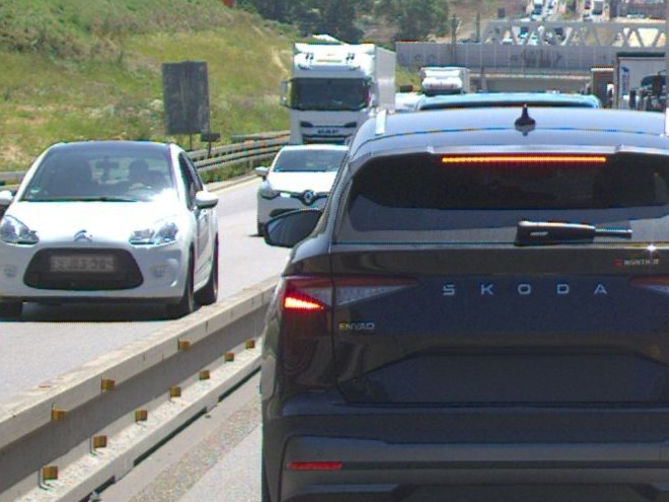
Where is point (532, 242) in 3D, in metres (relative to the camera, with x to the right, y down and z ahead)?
(0.63, -0.02, 11.00)

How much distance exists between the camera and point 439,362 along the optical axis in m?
11.0

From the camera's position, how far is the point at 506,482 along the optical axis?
35.9 ft

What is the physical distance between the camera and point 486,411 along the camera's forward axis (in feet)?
36.1

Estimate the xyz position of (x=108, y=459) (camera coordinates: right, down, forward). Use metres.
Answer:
(-0.95, 0.88, 14.86)

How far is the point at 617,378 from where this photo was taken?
1100cm

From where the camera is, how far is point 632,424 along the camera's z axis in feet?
35.9

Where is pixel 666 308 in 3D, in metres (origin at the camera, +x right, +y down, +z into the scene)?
(1.05, 0.18, 10.96)

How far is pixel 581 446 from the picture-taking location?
36.0ft

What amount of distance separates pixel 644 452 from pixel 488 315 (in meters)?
0.66

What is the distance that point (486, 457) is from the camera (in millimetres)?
10921

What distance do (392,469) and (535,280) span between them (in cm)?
75

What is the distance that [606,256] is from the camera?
1100 centimetres

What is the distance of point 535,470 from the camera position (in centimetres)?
1093
